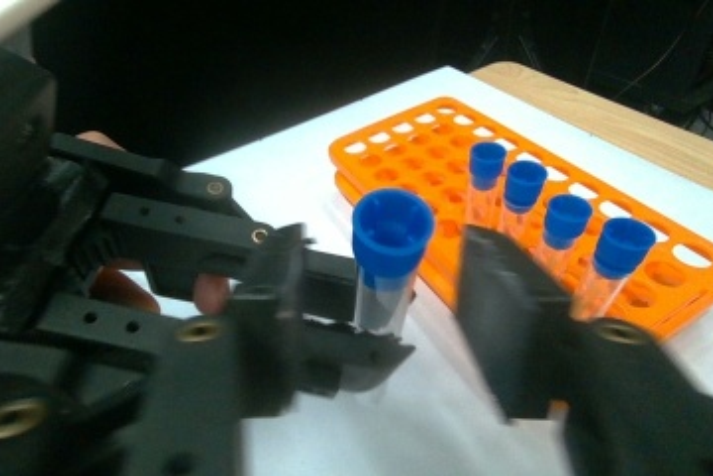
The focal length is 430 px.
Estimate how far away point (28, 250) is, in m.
0.10
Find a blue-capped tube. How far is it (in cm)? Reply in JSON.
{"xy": [391, 215], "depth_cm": 8.9}
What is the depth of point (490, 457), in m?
0.21
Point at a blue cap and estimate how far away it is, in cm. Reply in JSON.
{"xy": [628, 237], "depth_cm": 14.9}
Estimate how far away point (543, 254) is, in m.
0.19
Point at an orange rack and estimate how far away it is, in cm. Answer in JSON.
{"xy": [407, 153], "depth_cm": 32.2}
